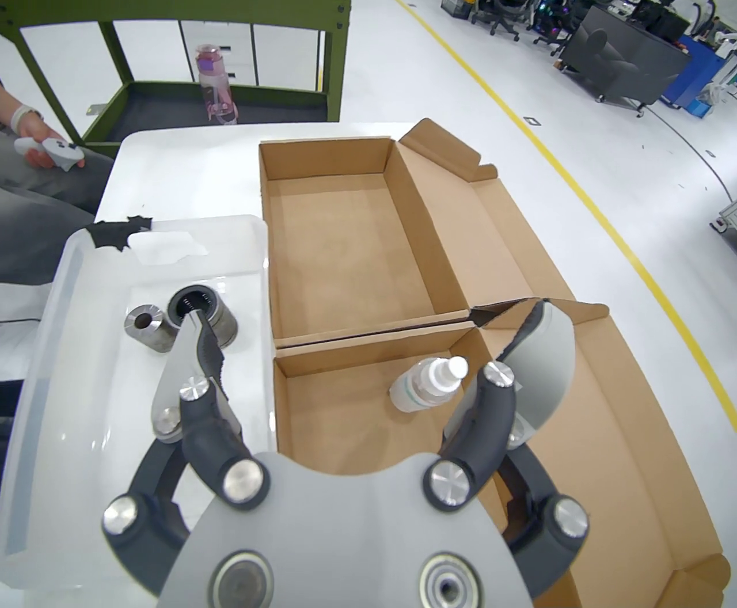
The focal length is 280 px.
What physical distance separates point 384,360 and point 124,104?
3.736ft

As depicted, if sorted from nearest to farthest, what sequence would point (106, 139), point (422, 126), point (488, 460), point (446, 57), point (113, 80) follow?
point (488, 460) → point (422, 126) → point (106, 139) → point (113, 80) → point (446, 57)

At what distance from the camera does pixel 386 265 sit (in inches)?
15.79

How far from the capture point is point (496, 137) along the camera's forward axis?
5.870ft

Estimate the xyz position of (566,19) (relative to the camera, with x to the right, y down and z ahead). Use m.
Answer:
(2.460, -3.238, 2.853)

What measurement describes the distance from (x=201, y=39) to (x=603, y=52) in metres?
3.50

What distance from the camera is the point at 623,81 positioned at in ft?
7.82

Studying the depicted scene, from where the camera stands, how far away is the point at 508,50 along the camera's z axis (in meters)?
2.83

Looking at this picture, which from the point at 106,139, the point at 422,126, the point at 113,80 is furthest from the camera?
the point at 113,80

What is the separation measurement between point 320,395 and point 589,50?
409.7 cm

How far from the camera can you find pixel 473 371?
309 mm

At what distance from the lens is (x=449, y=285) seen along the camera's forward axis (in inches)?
13.17

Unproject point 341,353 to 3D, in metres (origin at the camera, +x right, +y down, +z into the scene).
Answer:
(-0.019, 0.062, 0.285)

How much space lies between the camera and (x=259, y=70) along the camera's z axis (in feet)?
5.36

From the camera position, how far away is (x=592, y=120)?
2.26 meters

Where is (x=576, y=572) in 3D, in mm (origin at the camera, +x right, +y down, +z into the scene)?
(182, 232, 200)

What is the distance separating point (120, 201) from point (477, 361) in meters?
0.57

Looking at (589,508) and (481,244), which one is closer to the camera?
(589,508)

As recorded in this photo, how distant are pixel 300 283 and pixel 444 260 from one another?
7.50 inches

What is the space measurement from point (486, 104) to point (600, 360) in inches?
92.72

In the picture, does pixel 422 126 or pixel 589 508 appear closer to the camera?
pixel 589 508

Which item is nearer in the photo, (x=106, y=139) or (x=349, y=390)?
(x=349, y=390)

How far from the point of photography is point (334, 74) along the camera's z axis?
1.857ft
